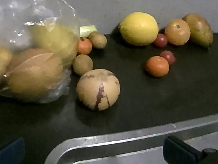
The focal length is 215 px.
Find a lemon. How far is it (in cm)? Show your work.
Location: (138, 28)
Opposite edges: (118, 29), (158, 29)
Size in pixels = 158 - 118 = 40 px
Real size ≈ 6.1 cm
Distance = focal length · real size / size in pixels = 215 · 6.1 / 40 = 32.8 cm
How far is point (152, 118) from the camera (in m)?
0.238
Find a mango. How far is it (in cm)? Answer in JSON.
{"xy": [199, 29], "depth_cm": 33.9}
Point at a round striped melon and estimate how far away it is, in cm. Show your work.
Location: (98, 89)
Opposite edges: (76, 89), (120, 89)
Size in pixels = 120 - 76 = 44 px
Real size ≈ 4.7 cm
Distance = focal length · real size / size in pixels = 215 · 4.7 / 44 = 23.0 cm
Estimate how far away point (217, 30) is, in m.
0.416
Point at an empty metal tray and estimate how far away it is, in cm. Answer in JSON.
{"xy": [115, 149], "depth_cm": 19.7}
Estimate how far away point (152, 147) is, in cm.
20.9
